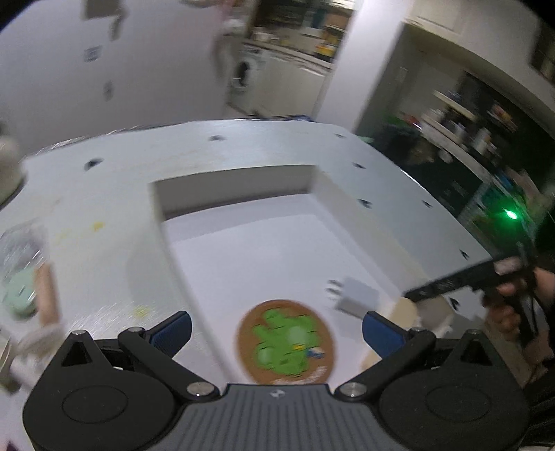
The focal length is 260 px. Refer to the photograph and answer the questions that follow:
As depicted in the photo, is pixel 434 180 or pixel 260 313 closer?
pixel 260 313

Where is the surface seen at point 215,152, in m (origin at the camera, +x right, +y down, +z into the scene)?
(-0.114, -0.187, 0.445)

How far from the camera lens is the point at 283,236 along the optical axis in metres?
0.34

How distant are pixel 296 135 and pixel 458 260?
1.608 feet

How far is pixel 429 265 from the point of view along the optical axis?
0.40m

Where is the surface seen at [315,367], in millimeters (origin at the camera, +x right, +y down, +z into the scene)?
(35, 104, 218)

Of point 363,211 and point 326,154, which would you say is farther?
point 326,154

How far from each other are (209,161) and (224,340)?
31.6 cm

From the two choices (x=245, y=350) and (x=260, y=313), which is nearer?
(x=245, y=350)

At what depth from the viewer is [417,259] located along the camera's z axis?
405 mm

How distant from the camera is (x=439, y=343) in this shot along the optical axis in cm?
8.2

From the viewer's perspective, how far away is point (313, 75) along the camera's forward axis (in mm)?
1816

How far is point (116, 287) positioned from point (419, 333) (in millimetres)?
254

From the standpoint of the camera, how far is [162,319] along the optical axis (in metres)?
0.22

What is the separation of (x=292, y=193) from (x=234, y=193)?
0.11 metres

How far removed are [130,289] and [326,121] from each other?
2.06 m

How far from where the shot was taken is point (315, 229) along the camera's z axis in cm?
36.7

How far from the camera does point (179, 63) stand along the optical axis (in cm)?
80.8

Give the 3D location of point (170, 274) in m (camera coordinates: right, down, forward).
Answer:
(-0.110, 0.022, 0.252)

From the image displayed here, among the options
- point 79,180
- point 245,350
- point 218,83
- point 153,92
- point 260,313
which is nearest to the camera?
point 245,350

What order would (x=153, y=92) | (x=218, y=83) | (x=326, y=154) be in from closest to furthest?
(x=326, y=154) < (x=153, y=92) < (x=218, y=83)

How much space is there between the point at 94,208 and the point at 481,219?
1742 millimetres

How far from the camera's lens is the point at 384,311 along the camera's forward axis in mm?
298
